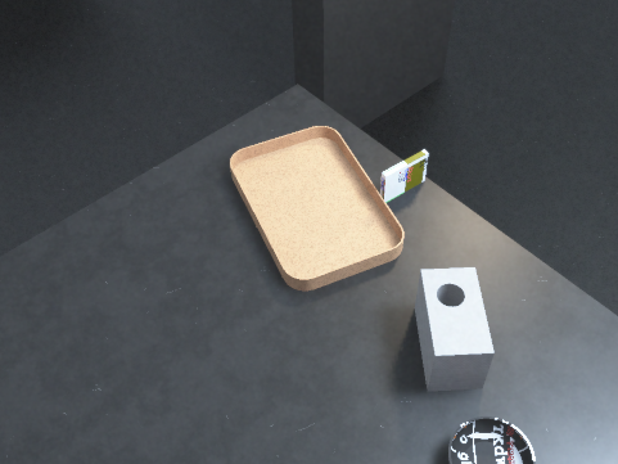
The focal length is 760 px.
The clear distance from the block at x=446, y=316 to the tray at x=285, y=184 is 72 mm.
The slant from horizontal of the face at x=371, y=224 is 0 deg.
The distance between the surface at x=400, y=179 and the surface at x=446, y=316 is 241 mm.
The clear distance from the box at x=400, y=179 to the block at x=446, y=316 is 162 mm.
